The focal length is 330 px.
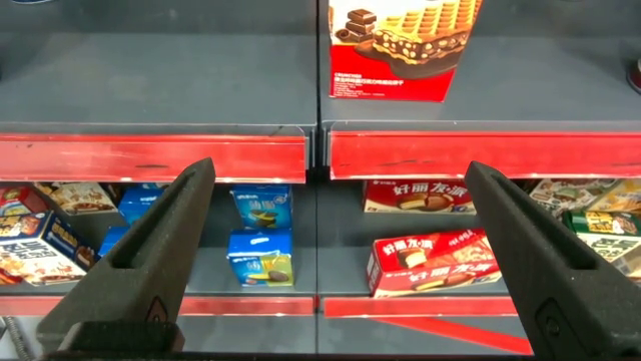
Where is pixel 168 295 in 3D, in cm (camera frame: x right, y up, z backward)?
(-4.0, -3.1, -8.7)

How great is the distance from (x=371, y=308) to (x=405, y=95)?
446 millimetres

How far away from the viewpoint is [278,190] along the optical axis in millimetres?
551

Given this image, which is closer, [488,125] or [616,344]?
[616,344]

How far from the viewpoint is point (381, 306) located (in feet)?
1.973

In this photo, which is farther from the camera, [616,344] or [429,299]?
[429,299]

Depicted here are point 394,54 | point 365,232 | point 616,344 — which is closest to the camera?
point 616,344

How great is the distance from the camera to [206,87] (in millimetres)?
294

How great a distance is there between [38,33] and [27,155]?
171mm

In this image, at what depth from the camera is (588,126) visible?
271mm

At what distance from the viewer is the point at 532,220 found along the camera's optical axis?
9.7cm

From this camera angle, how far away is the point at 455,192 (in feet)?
2.106

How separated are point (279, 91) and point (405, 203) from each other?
0.453 metres

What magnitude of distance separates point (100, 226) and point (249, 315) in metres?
0.340

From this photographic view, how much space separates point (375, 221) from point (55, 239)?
55.6cm

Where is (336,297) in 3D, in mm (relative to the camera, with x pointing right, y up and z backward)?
(29, -213, -595)

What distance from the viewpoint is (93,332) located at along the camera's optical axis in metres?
0.063

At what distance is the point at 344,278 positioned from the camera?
0.614 meters

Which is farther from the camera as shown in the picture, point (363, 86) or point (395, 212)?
point (395, 212)

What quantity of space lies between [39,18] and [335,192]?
54.0 centimetres

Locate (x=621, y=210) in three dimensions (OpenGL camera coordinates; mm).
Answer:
(512, -51, -554)

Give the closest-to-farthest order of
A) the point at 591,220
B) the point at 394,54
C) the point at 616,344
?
1. the point at 616,344
2. the point at 394,54
3. the point at 591,220

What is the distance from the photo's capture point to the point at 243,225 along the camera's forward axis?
2.062 ft
